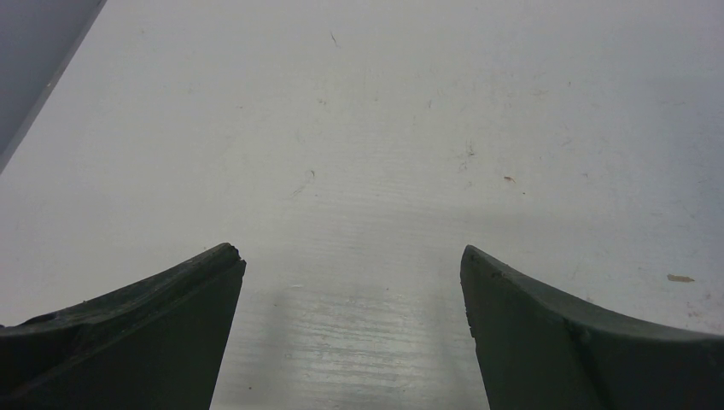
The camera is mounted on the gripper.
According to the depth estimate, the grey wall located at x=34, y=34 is 283mm from the camera.
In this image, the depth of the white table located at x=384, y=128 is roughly 233mm.
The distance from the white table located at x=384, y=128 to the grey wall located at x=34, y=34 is 285mm.
